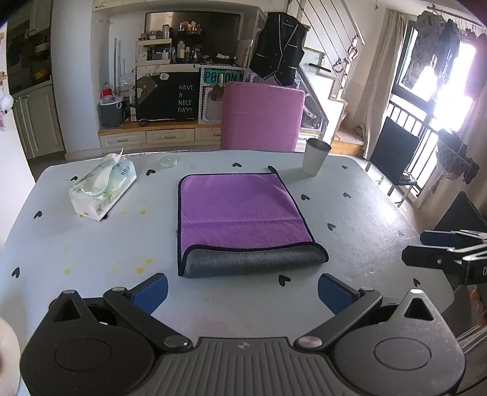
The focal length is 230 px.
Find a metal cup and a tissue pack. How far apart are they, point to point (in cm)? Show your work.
Metal cup: pixel (314, 155), depth ≈ 64.8 cm
Tissue pack: pixel (101, 186), depth ≈ 44.4 cm
Difference in the image plane ≈ 55.6 cm
Depth difference = 64.8 - 44.4 = 20.4 cm
Distance = √(difference in the image plane² + depth difference²) = √(55.6² + 20.4²) = 59.2 cm
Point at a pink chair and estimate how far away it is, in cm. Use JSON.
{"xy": [261, 115], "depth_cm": 187.8}
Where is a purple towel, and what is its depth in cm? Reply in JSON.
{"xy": [240, 210], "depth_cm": 53.7}
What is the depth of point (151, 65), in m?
1.581
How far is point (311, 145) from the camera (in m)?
0.682
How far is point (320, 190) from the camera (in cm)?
65.6
